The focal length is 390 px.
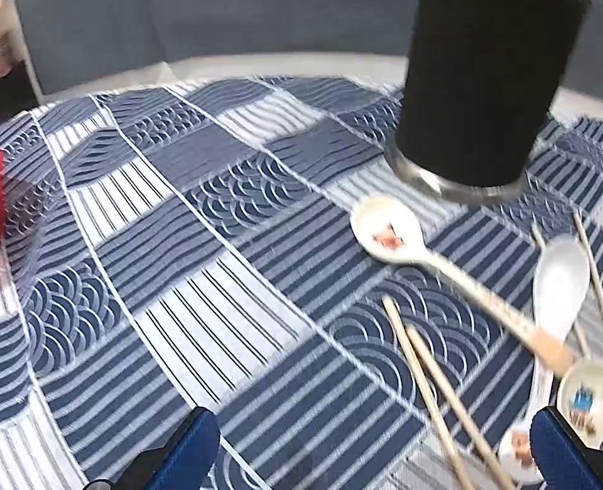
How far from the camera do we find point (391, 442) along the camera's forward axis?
0.152m

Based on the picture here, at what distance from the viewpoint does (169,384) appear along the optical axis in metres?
0.177

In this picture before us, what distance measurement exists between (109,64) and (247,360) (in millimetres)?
476

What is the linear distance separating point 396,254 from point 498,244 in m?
0.073

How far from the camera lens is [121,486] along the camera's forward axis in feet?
0.220

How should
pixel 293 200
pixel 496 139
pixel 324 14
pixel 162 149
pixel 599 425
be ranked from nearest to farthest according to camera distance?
pixel 599 425
pixel 496 139
pixel 293 200
pixel 162 149
pixel 324 14

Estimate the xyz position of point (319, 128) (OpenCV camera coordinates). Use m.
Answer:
(0.012, -0.098, 0.316)

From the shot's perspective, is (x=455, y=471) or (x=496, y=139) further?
(x=496, y=139)

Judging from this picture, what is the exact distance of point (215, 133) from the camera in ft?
1.052

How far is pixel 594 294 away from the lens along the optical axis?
0.197 meters

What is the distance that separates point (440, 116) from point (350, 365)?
16.1 cm

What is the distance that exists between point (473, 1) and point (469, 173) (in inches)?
4.62

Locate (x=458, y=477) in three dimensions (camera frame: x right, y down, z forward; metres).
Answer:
(0.066, 0.102, 0.138)

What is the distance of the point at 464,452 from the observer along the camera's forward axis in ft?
0.475

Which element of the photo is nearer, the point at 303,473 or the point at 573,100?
the point at 303,473

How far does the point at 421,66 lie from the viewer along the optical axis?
219 millimetres

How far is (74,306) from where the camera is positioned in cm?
21.1

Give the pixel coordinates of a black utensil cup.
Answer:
[484,76]
